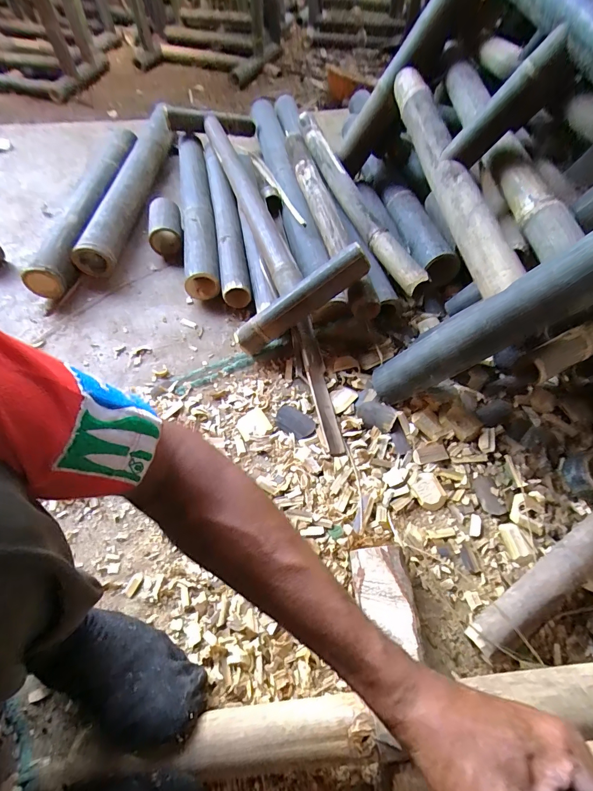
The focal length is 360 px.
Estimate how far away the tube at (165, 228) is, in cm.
88.5
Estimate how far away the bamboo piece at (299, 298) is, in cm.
64.9
